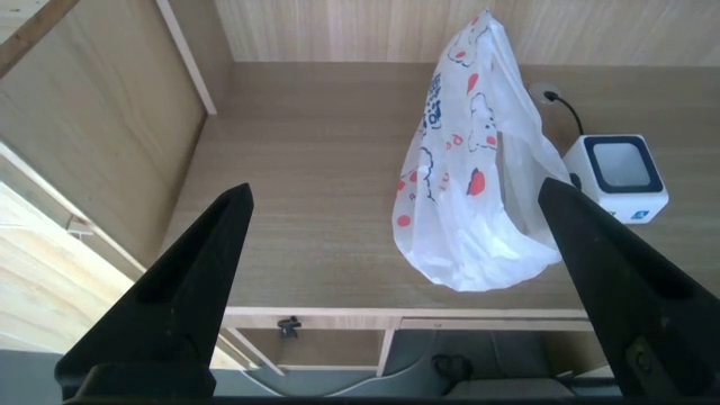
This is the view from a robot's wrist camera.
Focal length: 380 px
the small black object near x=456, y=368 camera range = 1083 mm.
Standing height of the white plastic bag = 164 mm.
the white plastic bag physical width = 205 mm.
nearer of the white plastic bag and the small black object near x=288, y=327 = The white plastic bag.
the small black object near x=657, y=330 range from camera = 78 mm.
